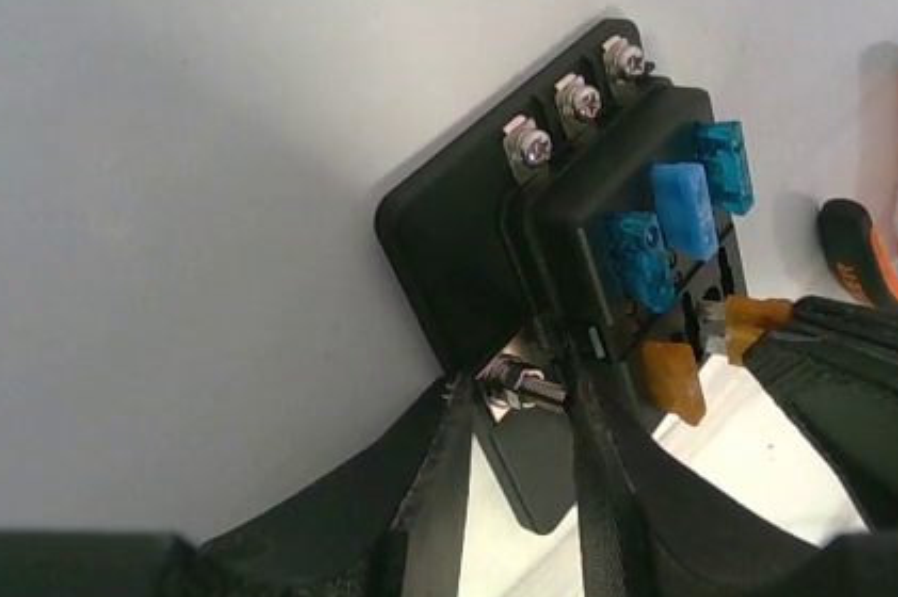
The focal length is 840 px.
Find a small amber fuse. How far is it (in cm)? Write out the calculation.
Location: (670, 363)
Edge pixels: (646, 388), (698, 377)
Apparent size = √((698 - 646)² + (388 - 377)²) = 53 px
Physical size ≈ 1.0 cm
Distance = focal length · physical size / apparent size = 840 · 1.0 / 53 = 15.8 cm
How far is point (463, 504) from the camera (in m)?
0.145
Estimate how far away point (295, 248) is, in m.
0.121
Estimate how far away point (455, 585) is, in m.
0.130
